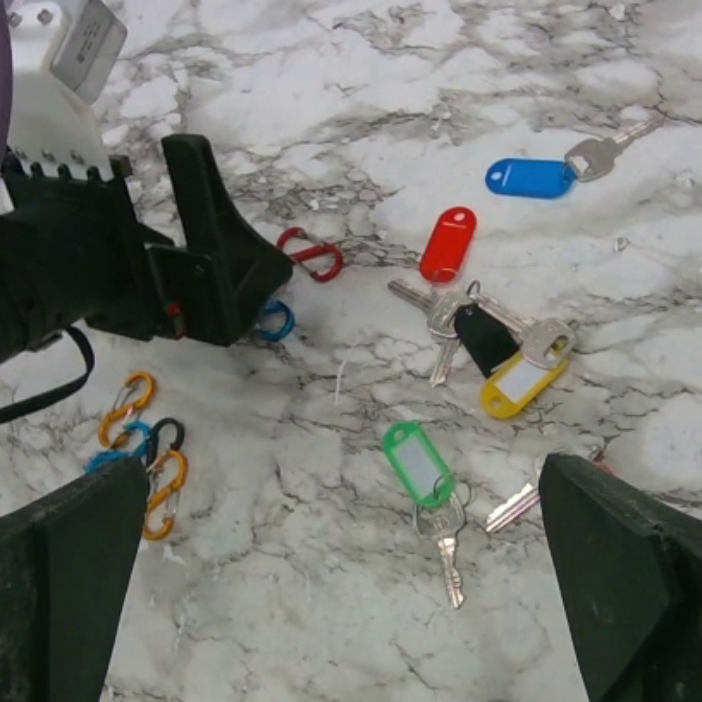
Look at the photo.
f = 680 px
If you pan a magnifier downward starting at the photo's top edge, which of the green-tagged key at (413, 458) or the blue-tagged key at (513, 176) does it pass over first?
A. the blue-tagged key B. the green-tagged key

A

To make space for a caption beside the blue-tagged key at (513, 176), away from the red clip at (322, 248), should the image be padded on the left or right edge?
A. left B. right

B

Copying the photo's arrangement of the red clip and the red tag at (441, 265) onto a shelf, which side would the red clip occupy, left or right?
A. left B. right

A

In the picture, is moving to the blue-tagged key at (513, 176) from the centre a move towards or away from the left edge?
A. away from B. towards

A

